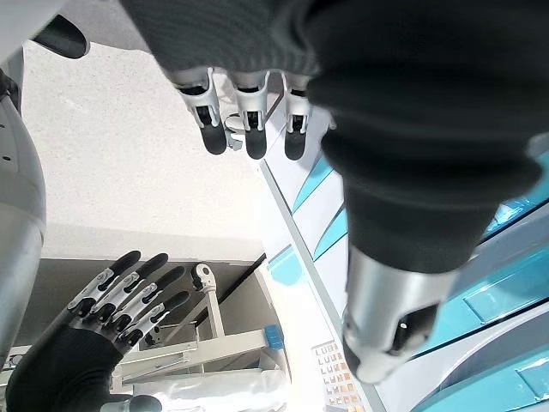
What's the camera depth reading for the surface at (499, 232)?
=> 285 mm
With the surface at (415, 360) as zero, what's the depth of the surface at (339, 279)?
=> 110 mm
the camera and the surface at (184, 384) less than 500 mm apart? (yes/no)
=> No
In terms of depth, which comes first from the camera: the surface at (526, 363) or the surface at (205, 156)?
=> The surface at (526, 363)
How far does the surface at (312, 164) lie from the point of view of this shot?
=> 521 mm
